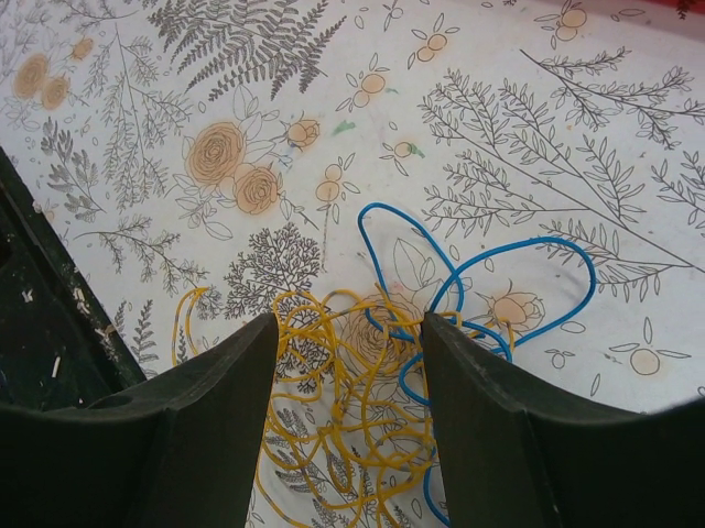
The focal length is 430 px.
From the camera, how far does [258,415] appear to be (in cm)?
11.8

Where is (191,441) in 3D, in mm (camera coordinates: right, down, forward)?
(-27, 29, 71)

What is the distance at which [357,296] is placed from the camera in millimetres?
198

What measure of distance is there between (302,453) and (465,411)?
4.74 inches

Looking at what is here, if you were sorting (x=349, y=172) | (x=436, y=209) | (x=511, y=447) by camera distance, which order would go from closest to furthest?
(x=511, y=447) → (x=436, y=209) → (x=349, y=172)

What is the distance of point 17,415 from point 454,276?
0.163 metres

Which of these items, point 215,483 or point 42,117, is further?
point 42,117

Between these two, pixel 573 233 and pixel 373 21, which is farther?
pixel 373 21

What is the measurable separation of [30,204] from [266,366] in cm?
29.1

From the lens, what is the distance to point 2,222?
316mm

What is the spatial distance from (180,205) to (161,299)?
5.6 centimetres

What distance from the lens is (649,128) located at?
0.556ft

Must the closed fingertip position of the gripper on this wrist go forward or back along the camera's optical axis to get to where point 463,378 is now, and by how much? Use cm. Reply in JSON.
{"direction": "back", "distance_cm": 5.5}

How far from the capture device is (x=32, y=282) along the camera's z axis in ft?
0.959

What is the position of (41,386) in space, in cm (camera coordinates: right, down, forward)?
(-19.2, 7.3, 26.4)

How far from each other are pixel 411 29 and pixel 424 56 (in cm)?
1.9

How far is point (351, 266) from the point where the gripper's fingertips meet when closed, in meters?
0.057

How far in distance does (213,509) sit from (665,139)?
0.197 meters

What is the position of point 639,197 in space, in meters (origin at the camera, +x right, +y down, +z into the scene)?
(0.111, -0.028, 0.165)

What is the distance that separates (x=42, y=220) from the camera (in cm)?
30.4

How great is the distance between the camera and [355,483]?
18.0 cm

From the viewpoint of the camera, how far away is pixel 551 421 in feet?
0.179

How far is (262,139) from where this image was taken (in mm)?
239

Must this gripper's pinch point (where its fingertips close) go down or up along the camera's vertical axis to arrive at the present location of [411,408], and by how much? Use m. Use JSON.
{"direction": "down", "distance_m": 0.039}

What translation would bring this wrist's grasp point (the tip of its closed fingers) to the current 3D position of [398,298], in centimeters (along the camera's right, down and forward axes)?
(2.1, -0.6, 4.2)

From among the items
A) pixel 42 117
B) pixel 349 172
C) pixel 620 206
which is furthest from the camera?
pixel 42 117

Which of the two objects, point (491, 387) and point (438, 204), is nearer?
point (491, 387)
